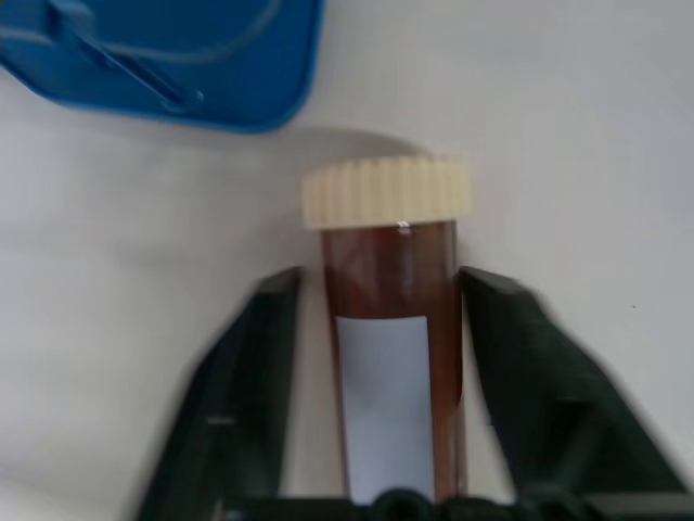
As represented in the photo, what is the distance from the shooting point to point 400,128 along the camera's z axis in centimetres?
10.4

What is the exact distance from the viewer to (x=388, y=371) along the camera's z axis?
0.085m

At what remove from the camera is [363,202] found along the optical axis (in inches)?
3.25

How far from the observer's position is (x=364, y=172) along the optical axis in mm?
81

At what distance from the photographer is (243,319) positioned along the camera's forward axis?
0.274ft

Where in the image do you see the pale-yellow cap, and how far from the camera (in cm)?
[386,191], 8.1 cm

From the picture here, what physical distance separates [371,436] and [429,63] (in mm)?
88

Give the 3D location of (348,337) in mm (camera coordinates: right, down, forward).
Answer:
(1, 16, 89)

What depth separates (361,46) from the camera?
0.341 feet

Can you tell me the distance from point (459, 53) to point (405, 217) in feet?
0.163

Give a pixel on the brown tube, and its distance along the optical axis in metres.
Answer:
[393, 357], 0.085 metres

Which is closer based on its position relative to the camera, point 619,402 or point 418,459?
point 619,402

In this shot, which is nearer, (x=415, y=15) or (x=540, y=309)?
(x=540, y=309)

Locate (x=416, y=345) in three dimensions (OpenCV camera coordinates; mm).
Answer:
(14, 17, 85)

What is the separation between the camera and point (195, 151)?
0.349 feet

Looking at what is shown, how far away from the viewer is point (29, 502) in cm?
11.4

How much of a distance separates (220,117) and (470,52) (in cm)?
6.2
